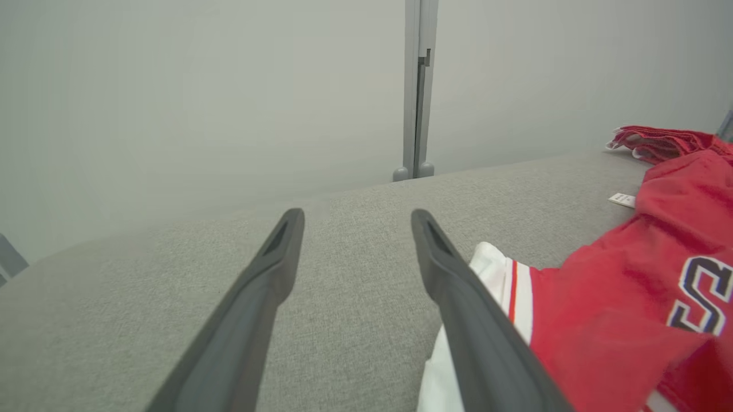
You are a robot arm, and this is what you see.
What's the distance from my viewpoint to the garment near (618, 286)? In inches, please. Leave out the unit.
7.0

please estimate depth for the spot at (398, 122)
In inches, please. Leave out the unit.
24.9

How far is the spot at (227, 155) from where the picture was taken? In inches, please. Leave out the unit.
23.4

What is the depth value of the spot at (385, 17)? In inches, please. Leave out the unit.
20.5

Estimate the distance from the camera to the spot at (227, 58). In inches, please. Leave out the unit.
19.9

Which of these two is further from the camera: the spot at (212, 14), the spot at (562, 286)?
spot at (212, 14)

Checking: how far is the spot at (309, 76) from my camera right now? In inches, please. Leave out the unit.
21.6

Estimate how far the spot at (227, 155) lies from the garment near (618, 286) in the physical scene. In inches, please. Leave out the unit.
25.1

